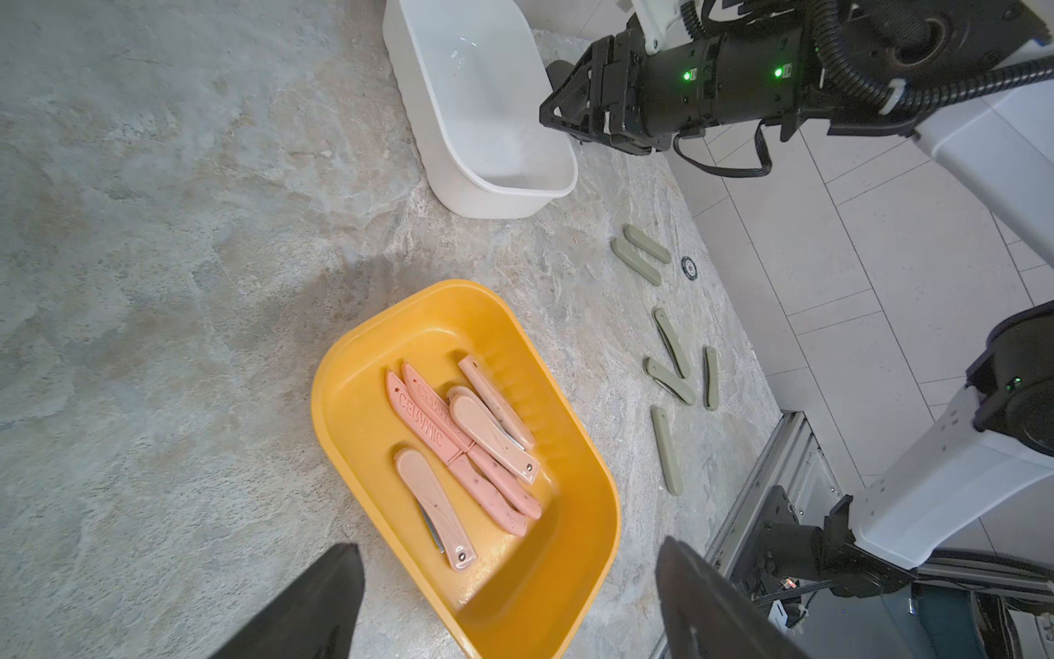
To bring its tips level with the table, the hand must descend 20.2 cm.
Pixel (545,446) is 1.8 cm above the table.
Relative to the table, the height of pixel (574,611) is 5.9 cm.
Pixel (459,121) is 0.0 cm above the table.
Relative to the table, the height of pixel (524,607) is 2.2 cm.
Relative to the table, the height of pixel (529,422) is 1.7 cm.
